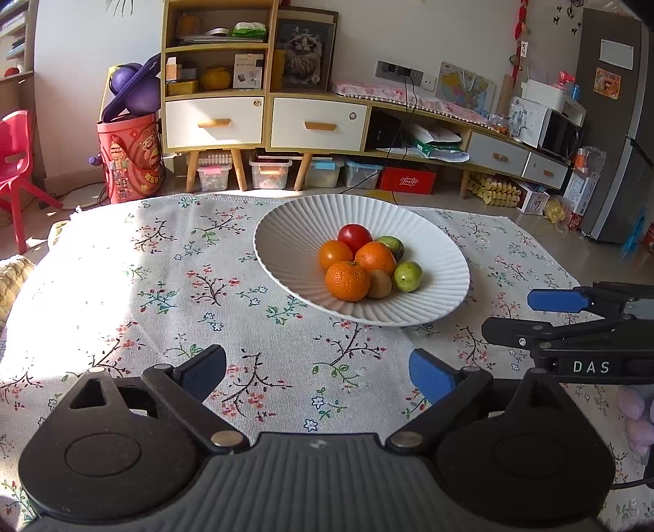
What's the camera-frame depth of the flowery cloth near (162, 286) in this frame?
255mm

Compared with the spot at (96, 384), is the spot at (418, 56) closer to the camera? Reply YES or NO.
NO

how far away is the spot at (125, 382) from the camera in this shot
83mm

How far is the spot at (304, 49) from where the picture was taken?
992mm

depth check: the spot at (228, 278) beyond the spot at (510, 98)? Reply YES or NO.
NO

